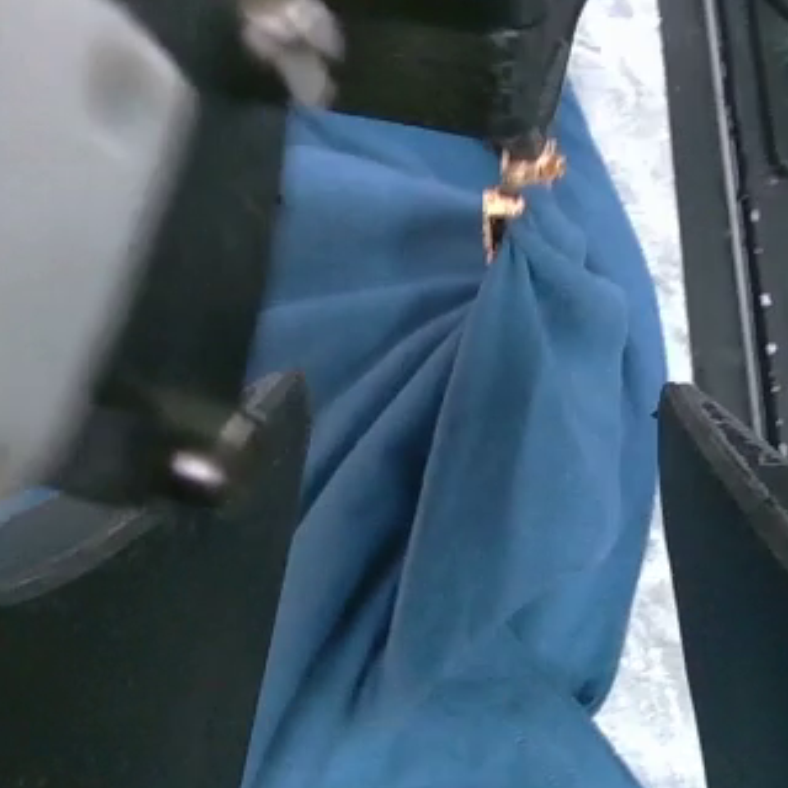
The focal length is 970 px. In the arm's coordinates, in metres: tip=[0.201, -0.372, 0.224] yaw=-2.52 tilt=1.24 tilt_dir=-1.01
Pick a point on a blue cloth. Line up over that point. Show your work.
Blue cloth: pixel (469, 542)
Where the gripper would land: (444, 465)
Error right in the picture ≈ 0.007 m
Error up in the picture ≈ -0.015 m
Picture right, in the arm's axes = (cos(yaw), sin(yaw)) = (cos(-2.52), sin(-2.52)) = (-0.813, -0.582)
Picture up, in the arm's axes = (-sin(yaw), cos(yaw)) = (0.582, -0.813)
Move = error right × picture right + error up × picture up = 0.007 × (-0.813, -0.582) + (-0.015) × (0.582, -0.813) = (-0.014, 0.008) m
Goal = tip + move = (0.201, -0.372) + (-0.014, 0.008) = (0.187, -0.364) m
Distance to move = √((-0.014)² + 0.008²) = 0.016 m
Lined up before the move (within 0.02 m)? 0.016 < 0.02, so yes
